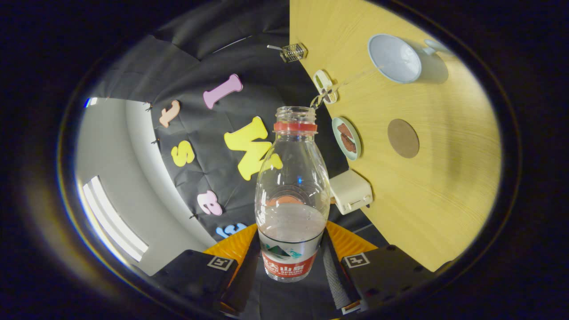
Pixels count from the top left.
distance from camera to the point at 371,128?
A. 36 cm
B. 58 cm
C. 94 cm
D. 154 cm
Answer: A.
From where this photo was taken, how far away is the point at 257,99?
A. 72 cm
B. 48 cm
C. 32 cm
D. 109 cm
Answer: A.
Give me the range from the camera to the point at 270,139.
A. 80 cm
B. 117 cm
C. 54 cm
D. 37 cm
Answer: A.
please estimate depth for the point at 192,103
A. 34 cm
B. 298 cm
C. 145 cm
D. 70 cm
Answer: D.
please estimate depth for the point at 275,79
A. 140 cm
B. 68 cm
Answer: B.
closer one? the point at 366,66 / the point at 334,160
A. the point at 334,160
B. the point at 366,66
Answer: B.
